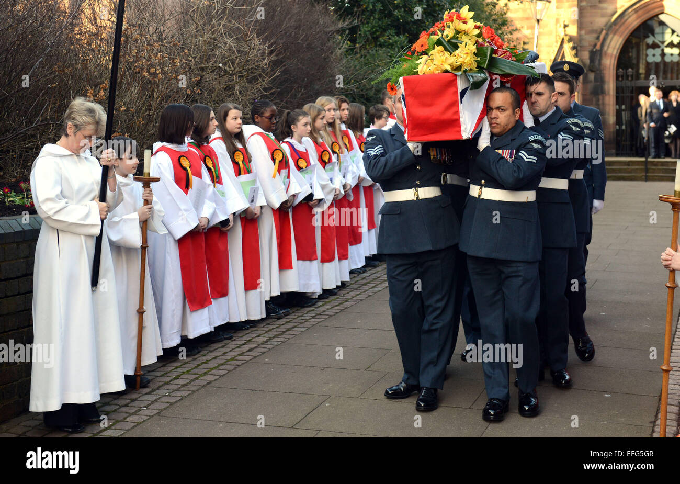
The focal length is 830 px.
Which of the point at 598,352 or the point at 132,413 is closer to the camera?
the point at 132,413

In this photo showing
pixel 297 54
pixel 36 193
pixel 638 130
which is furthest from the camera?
pixel 638 130

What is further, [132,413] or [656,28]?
[656,28]

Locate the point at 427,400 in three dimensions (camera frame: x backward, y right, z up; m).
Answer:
(-5.46, 0.57, -1.05)

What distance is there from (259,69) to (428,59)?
626 centimetres

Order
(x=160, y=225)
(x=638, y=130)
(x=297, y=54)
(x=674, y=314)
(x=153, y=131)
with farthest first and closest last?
(x=638, y=130), (x=297, y=54), (x=153, y=131), (x=674, y=314), (x=160, y=225)

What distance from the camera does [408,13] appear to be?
17.5 meters

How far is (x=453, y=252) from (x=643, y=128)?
72.4ft

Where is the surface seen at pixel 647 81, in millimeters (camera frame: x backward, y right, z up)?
(-28000, 10423, 5437)

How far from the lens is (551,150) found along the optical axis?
5711mm

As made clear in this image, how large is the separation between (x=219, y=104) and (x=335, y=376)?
19.4 ft

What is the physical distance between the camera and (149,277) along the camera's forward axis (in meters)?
6.36

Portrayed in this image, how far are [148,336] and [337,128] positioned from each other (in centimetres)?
476

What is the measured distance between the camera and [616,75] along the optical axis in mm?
27812

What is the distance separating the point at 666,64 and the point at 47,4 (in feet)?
80.7

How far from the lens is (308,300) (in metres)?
9.06

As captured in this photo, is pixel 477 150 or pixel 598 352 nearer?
pixel 477 150

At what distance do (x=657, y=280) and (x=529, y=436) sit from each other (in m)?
5.77

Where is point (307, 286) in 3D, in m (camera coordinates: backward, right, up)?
(-8.99, -0.35, -0.48)

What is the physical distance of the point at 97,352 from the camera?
17.6ft

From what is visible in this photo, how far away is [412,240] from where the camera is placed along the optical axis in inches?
217

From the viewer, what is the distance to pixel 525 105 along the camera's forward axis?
18.3ft

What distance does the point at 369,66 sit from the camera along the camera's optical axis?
15156mm
